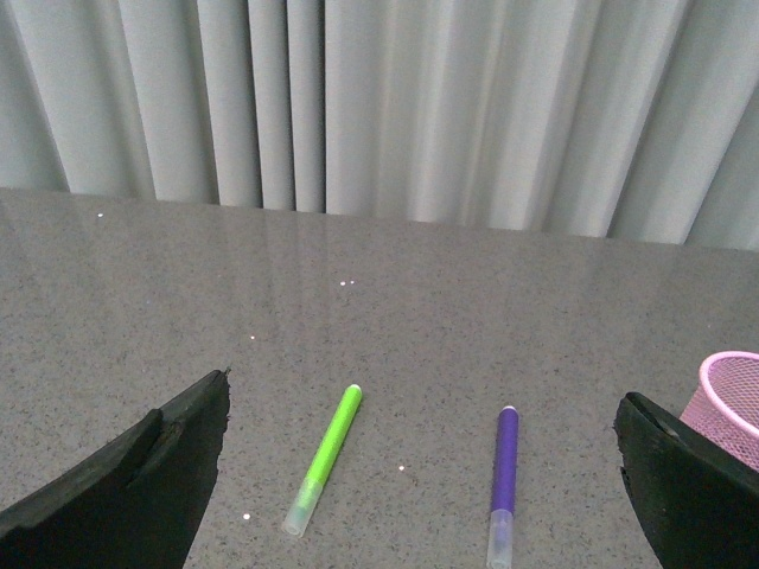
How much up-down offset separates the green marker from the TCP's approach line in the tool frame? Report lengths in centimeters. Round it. Down 21cm
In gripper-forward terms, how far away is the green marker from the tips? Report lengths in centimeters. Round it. About 15cm
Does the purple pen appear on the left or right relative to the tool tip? Right
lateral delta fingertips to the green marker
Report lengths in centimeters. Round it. Left 5cm
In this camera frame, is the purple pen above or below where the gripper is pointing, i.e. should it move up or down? Down
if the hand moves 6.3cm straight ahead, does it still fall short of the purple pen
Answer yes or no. Yes
